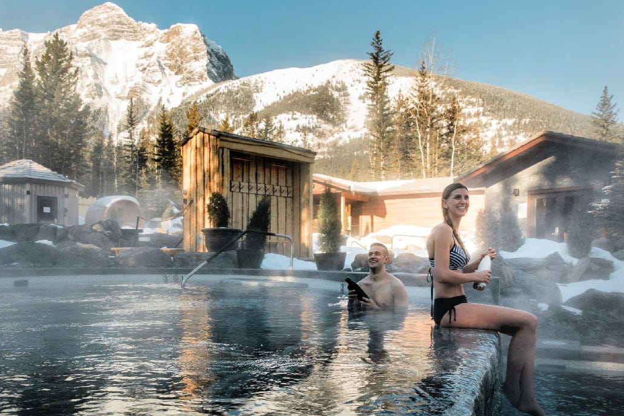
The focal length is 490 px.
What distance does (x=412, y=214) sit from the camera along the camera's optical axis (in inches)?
989

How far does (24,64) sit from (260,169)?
43.8 meters

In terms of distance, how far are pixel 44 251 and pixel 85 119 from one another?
147 feet

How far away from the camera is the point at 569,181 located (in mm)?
16921

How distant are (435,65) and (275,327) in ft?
109

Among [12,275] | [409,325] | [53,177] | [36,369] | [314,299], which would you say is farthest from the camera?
[53,177]

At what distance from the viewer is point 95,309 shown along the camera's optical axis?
4.51m

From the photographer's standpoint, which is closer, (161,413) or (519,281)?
(161,413)

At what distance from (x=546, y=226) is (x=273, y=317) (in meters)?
16.2

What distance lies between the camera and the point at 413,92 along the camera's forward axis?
37.7 metres

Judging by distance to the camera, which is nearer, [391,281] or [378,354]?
[378,354]

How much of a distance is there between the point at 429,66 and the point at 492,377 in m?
34.0

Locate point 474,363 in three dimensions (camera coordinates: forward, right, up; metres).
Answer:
(2.03, 0.66, -0.64)

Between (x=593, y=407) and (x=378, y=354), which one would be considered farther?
(x=593, y=407)

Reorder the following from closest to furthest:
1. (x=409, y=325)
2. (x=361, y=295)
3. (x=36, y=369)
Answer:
(x=36, y=369) → (x=409, y=325) → (x=361, y=295)

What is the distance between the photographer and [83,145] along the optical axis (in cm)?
4882

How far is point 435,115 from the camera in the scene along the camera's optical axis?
121ft

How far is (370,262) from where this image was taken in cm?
446

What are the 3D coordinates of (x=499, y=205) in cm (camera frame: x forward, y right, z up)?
(1876, 714, 8)

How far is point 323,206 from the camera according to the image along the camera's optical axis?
38.9 ft

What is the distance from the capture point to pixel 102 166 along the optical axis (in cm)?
5839

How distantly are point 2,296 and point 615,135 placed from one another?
47.0 metres

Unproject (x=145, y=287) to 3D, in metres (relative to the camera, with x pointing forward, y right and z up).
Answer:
(7.32, -2.50, -1.19)
